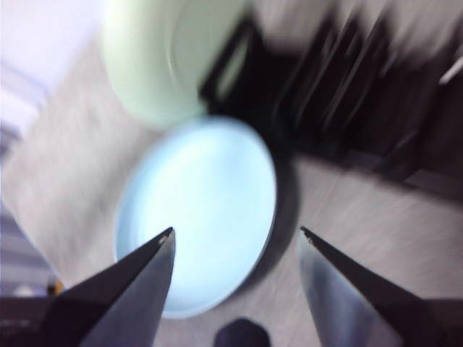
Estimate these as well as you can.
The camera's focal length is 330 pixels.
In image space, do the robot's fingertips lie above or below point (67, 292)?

above

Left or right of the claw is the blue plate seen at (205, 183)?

left

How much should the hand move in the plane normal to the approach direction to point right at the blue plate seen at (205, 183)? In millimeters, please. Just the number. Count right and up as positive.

[-35, -69]

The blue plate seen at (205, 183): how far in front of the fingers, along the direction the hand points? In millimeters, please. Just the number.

215

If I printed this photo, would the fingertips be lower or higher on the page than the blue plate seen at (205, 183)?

lower

